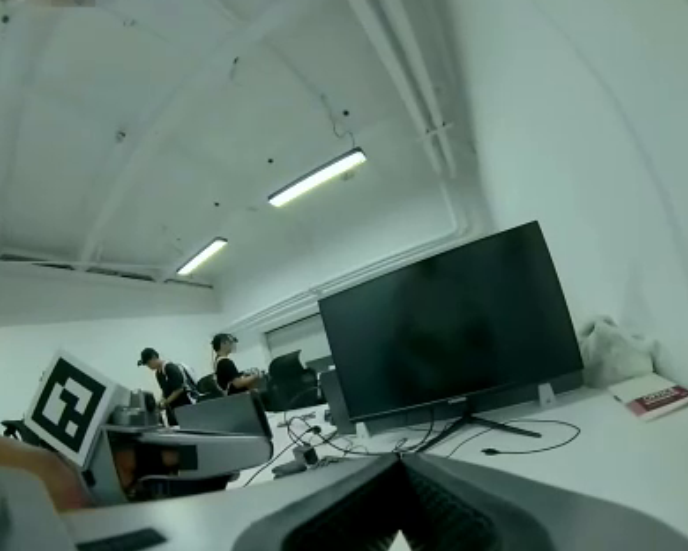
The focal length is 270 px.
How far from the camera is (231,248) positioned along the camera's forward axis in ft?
14.464

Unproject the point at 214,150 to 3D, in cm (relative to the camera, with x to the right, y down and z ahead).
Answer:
(-139.3, -131.6, 274.3)

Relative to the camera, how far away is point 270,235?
4.213 m

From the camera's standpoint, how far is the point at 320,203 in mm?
3746

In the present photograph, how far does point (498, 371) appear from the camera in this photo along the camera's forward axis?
0.494 metres

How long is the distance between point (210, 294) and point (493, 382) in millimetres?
5231

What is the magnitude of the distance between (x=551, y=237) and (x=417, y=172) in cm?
236.8

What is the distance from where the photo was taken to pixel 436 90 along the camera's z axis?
7.367 feet

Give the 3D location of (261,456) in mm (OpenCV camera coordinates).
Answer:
(-65, 127, 169)

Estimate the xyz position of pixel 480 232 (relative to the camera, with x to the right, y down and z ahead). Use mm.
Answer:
(1581, -552, 2879)

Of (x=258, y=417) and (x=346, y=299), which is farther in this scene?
(x=258, y=417)

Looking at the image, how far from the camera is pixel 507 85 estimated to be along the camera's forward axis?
3.204 feet

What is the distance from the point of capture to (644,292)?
40.2cm

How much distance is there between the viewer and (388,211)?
331.0 cm

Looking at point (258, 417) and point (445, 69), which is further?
point (445, 69)

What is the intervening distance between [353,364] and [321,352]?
3.320 meters

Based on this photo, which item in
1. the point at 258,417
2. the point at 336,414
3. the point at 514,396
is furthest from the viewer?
the point at 258,417

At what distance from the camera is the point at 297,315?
13.092 ft

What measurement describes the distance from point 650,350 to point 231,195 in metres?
3.913

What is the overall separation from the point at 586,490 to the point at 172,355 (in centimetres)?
495.6

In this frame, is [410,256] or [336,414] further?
[410,256]

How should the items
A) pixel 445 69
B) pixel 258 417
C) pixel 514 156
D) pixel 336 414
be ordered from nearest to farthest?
pixel 336 414
pixel 258 417
pixel 514 156
pixel 445 69

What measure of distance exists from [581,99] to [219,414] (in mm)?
1770
